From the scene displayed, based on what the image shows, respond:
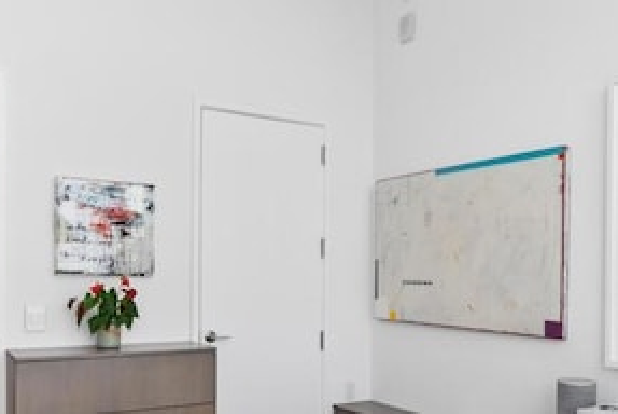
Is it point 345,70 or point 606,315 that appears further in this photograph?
point 345,70

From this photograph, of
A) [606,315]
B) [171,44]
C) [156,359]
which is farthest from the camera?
[171,44]

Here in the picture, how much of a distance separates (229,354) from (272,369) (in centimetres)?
30

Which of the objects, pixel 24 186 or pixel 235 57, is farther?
pixel 235 57

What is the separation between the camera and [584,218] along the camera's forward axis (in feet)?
9.74

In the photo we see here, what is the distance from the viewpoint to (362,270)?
173 inches

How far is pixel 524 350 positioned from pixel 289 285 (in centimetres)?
151

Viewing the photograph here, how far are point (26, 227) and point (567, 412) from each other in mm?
2695

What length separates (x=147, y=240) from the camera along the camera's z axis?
12.2 feet

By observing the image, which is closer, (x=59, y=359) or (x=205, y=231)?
(x=59, y=359)

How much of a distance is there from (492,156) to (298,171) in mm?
1237

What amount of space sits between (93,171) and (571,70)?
2.42 m

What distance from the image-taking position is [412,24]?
4195 mm

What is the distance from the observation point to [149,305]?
369 cm

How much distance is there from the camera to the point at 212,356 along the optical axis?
3474 mm

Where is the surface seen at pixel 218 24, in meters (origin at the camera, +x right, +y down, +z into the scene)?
(-0.51, -1.02, 4.08)

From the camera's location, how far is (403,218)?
4099 mm

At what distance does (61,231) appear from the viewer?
351 cm

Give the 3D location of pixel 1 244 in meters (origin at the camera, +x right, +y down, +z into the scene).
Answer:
(-1.49, 0.20, 3.40)

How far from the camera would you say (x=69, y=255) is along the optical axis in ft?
11.6

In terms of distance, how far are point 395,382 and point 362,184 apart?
1.30m

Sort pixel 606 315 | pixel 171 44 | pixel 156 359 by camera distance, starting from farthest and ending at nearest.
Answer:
pixel 171 44 → pixel 156 359 → pixel 606 315

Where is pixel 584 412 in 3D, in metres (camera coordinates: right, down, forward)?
(1.05, 0.78, 2.44)
